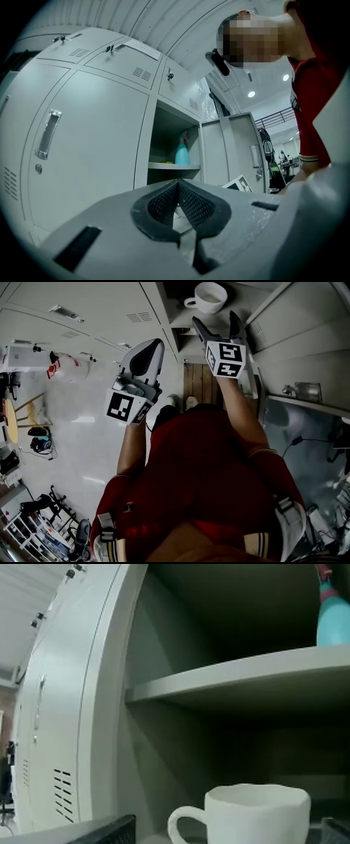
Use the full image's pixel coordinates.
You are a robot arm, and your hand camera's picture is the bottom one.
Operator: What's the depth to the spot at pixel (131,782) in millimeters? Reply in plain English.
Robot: Looking through the camera, the spot at pixel (131,782) is about 226 millimeters away.
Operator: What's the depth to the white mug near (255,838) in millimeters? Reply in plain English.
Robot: Looking through the camera, the white mug near (255,838) is about 97 millimeters away.
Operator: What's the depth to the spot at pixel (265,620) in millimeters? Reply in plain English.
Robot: Looking through the camera, the spot at pixel (265,620) is about 378 millimeters away.
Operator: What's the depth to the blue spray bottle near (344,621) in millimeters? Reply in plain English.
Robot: Looking through the camera, the blue spray bottle near (344,621) is about 149 millimeters away.
